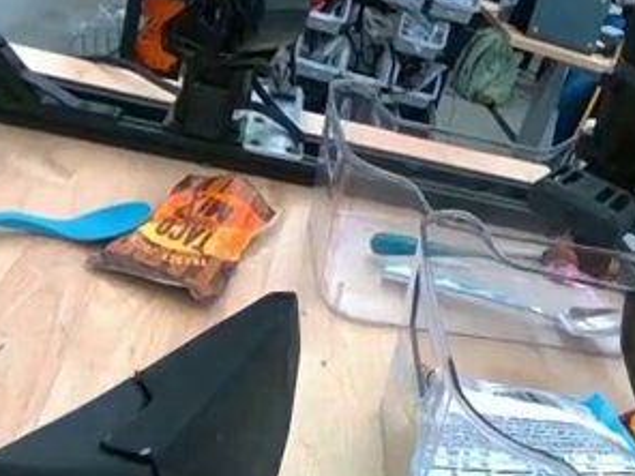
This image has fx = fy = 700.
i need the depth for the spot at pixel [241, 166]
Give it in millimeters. 577 millimeters.
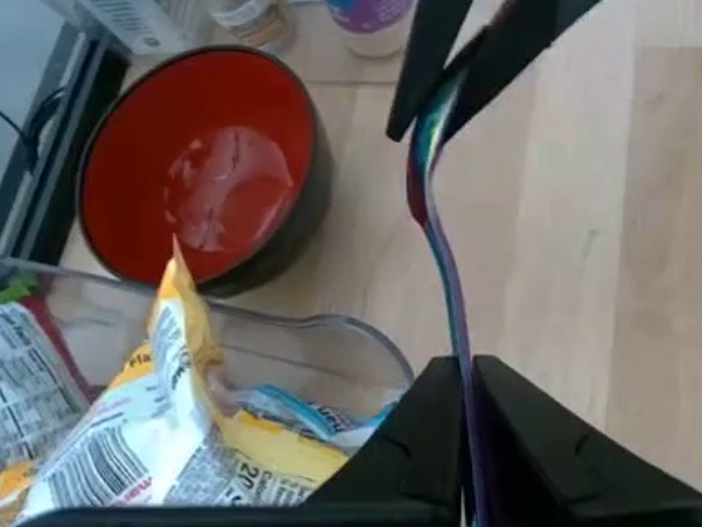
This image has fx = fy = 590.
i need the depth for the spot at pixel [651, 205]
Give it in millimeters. 250 millimeters.
